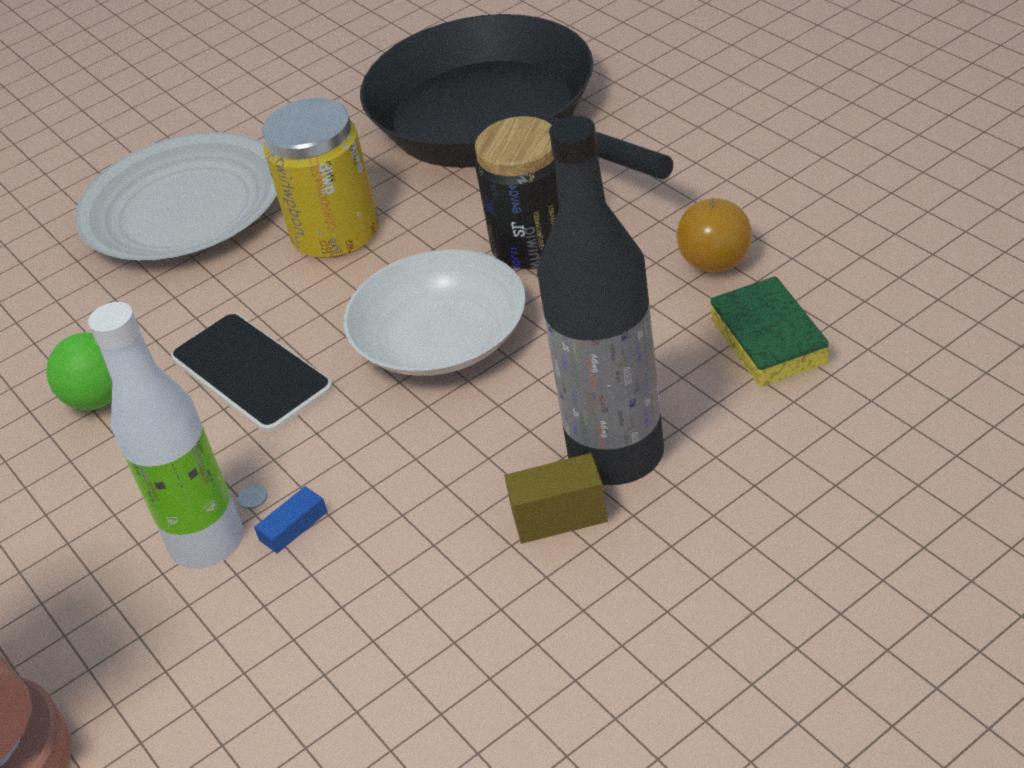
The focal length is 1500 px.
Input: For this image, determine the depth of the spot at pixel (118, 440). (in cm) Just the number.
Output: 106.6
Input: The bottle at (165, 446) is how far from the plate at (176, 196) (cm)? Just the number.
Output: 51.9
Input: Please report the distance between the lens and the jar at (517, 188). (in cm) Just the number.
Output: 128.6
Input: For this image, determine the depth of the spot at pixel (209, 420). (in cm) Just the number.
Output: 126.9
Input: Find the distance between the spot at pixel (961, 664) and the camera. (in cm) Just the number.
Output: 99.0
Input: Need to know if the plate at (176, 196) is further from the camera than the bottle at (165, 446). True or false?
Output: true
